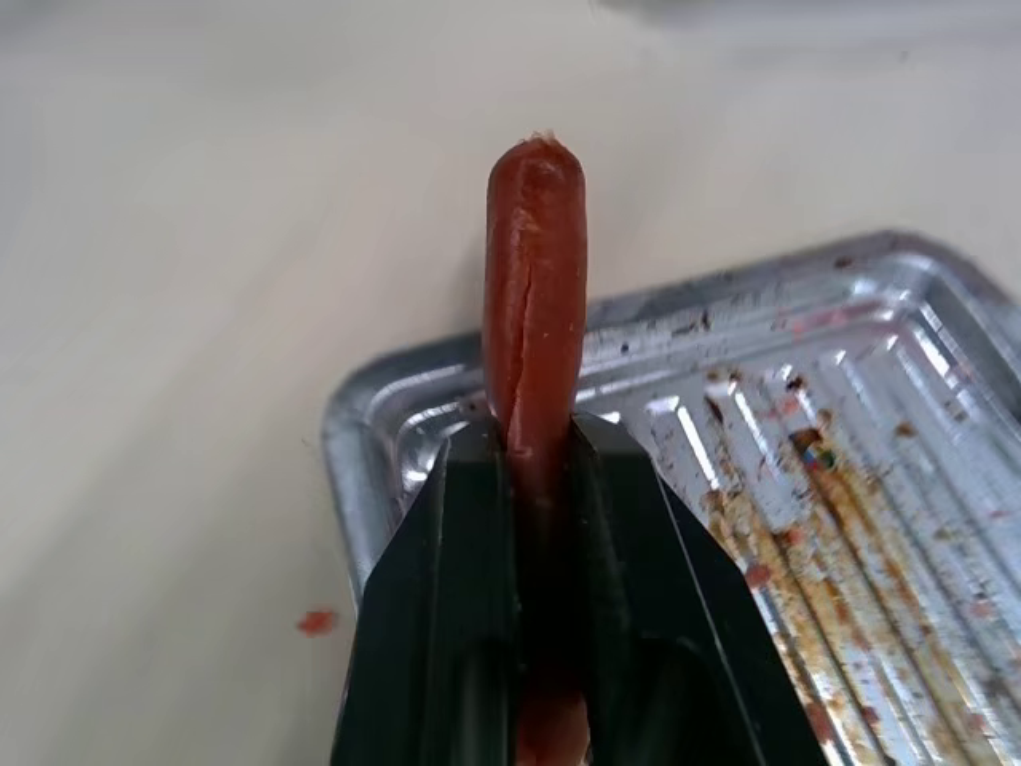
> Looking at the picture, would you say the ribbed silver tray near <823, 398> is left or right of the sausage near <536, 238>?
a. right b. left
a. right
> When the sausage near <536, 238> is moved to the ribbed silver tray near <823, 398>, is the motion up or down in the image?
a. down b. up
a. down
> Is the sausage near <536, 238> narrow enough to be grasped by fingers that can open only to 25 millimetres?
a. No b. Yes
b. Yes
